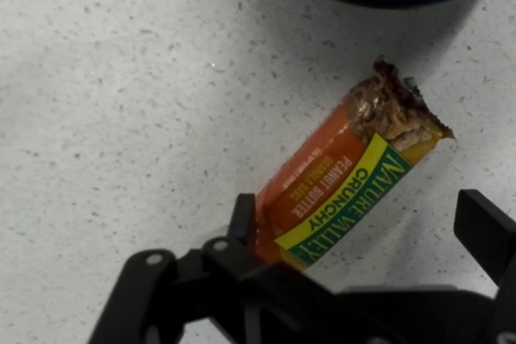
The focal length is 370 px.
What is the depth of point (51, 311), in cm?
19.8
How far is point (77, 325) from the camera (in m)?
0.203
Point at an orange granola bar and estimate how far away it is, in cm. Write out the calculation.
Location: (308, 184)
Endpoints: (307, 138), (371, 207)
Span in the image = √((371 − 307)² + (207 − 138)²) = 94 px
Actual span ≈ 4.3 cm
Distance from the camera = focal length × actual span / span in the image = 370 × 4.3 / 94 = 16.9 cm
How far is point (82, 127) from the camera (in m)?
0.167
